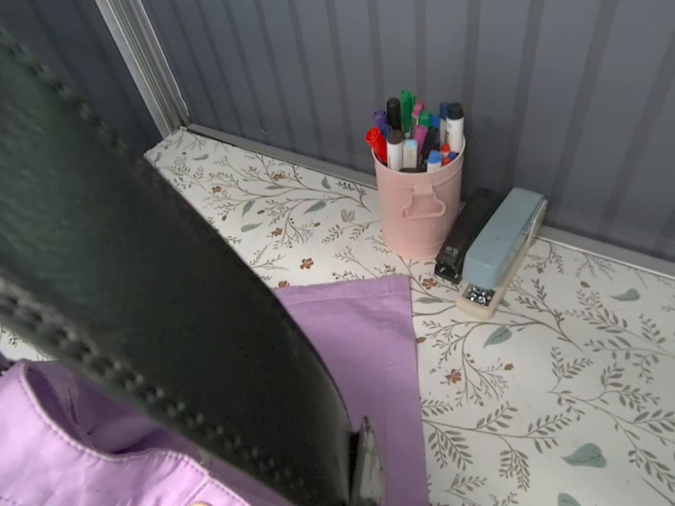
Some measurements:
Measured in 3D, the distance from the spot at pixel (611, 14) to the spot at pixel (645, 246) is 23.2 cm.
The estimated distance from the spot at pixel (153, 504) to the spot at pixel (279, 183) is 47.5 cm.
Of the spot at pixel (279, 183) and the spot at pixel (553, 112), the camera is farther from the spot at pixel (279, 183).
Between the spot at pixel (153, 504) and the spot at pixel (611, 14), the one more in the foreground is the spot at pixel (153, 504).
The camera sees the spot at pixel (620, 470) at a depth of 32.2 cm.
